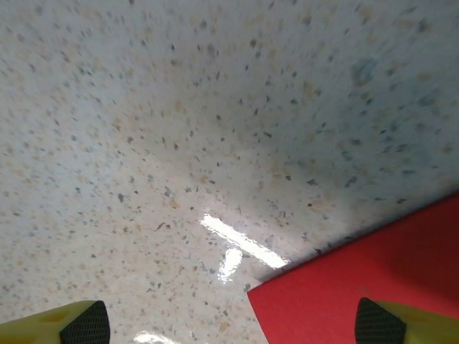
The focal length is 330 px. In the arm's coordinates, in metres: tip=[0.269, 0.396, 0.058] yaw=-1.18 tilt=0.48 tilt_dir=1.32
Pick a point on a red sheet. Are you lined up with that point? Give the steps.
Red sheet: pixel (396, 284)
Spot straight below the gripper: (276, 259)
Error right in the picture ≈ 0.044 m
Error up in the picture ≈ -0.001 m
Picture right, in the arm's axes = (cos(yaw), sin(yaw)) = (cos(-1.18), sin(-1.18)) = (0.381, -0.925)
Picture up, in the arm's axes = (-sin(yaw), cos(yaw)) = (0.925, 0.381)
Move = error right × picture right + error up × picture up = 0.044 × (0.381, -0.925) + (-0.001) × (0.925, 0.381) = (0.016, -0.041) m
New position = tip + move = (0.269, 0.396) + (0.016, -0.041) = (0.285, 0.355) m
Distance to move = √(0.016² + (-0.041)²) = 0.044 m
Lined up (within 0.02 m)? 0.044 ≥ 0.02, so no
